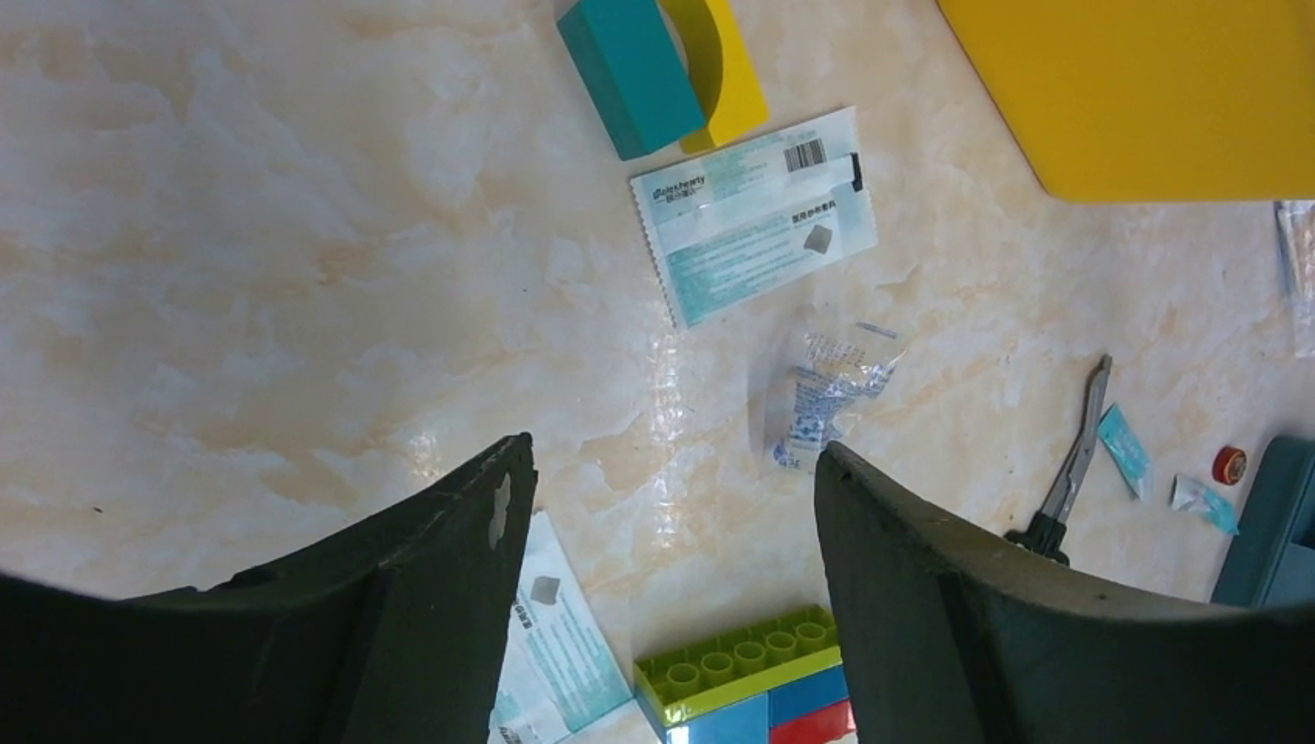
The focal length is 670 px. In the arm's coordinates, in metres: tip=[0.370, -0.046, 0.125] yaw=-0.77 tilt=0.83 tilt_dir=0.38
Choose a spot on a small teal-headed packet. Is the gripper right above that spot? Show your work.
Small teal-headed packet: at (1120, 440)
Spot straight below the gripper: (548, 389)
Error right in the image ≈ 0.344 m
Error up in the image ≈ -0.053 m
Image right, in the arm's axes = (cos(yaw), sin(yaw)) = (cos(-0.77), sin(-0.77)) = (0.718, -0.696)
Image up, in the arm's axes = (-sin(yaw), cos(yaw)) = (0.696, 0.718)
Move = error right × image right + error up × image up = 0.344 × (0.718, -0.696) + (-0.053) × (0.696, 0.718) = (0.210, -0.277) m
New position = tip + move = (0.370, -0.046) + (0.210, -0.277) = (0.580, -0.323) m
Distance to move = √(0.210² + (-0.277)²) = 0.348 m
Lined up (within 0.02 m)? 0.348 ≥ 0.02, so no
